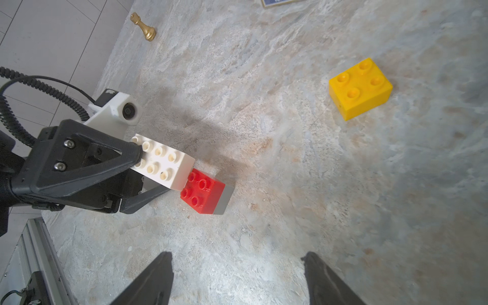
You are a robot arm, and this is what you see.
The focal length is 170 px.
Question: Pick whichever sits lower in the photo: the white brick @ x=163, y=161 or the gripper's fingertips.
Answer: the gripper's fingertips

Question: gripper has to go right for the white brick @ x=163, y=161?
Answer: no

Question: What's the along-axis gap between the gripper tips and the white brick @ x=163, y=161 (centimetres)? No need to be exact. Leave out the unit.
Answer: 8

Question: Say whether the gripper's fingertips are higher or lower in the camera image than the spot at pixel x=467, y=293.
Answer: higher

